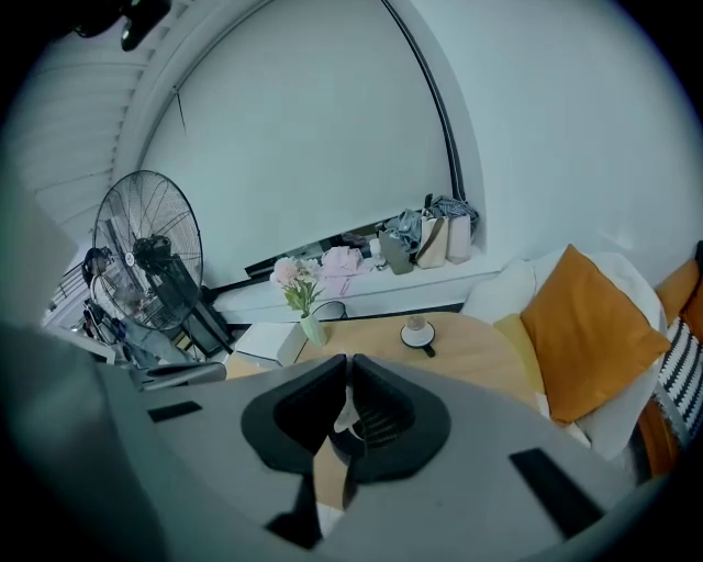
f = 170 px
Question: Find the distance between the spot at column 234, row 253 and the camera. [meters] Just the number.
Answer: 1.312

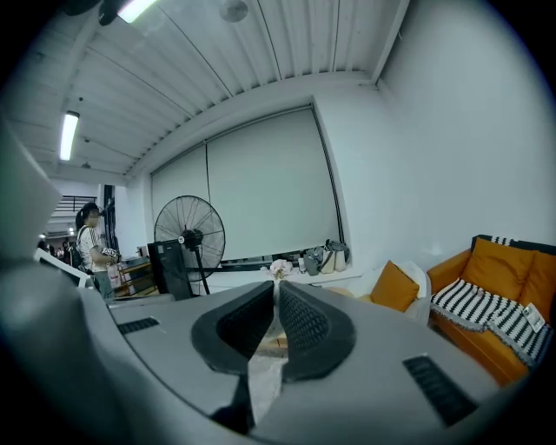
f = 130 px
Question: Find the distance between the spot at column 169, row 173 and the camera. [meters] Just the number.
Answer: 2.055

